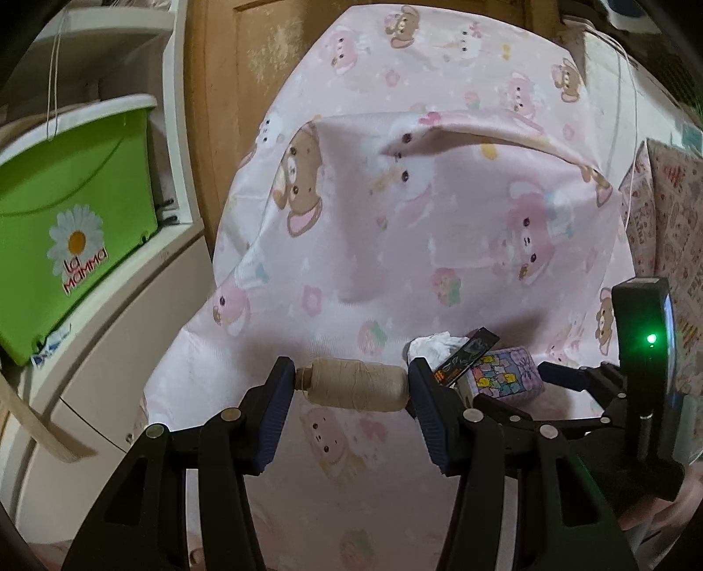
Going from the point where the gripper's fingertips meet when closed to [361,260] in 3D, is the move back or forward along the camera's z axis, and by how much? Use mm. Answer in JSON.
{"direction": "forward", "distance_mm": 81}

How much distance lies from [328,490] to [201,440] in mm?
134

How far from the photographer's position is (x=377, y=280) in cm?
22.1

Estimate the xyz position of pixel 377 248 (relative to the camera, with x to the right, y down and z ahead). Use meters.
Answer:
(0.021, -0.034, 0.204)

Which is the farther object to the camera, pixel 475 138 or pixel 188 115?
pixel 188 115

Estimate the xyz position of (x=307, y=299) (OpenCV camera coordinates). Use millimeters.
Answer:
(-35, 5, 223)

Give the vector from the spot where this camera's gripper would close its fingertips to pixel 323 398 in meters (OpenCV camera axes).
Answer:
(-0.012, 0.013, -0.013)

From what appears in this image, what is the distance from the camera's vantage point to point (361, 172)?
0.167 metres

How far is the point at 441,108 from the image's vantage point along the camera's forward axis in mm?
295

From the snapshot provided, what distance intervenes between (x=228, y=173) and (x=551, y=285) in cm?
67.4

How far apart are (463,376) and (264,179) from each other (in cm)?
29.1

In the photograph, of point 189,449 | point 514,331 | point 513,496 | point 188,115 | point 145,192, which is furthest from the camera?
point 188,115

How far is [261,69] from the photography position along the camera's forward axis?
1.378 ft

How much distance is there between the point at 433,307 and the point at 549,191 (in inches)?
5.43

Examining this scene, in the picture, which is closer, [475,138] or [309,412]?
[475,138]

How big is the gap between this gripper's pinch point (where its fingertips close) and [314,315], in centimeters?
10.5

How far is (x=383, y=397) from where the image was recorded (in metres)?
0.117

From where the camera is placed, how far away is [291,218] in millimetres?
192

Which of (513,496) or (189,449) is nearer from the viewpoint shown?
(189,449)

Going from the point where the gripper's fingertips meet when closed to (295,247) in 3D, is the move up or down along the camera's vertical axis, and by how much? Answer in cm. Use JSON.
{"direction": "up", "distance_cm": 7.0}

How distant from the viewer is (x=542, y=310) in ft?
0.685

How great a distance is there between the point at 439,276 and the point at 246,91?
591 millimetres

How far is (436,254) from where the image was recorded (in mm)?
202

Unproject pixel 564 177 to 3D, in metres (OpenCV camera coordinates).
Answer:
(0.162, -0.088, 0.142)

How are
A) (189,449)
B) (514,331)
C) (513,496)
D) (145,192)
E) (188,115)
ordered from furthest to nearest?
1. (188,115)
2. (145,192)
3. (514,331)
4. (513,496)
5. (189,449)

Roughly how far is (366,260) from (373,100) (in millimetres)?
258

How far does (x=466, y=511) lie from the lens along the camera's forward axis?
0.042 meters
